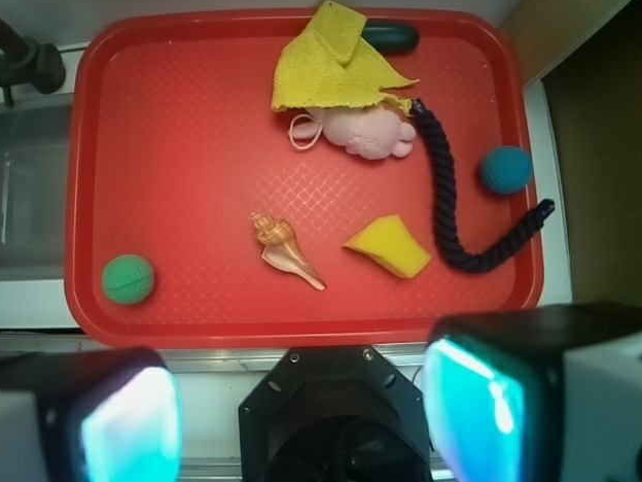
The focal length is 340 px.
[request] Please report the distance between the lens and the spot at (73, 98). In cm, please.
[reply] 29.7 cm
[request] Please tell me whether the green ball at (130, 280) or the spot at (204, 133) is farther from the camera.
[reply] the spot at (204, 133)
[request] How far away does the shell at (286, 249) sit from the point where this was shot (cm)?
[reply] 27.2 cm
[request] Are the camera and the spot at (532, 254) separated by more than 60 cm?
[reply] nope
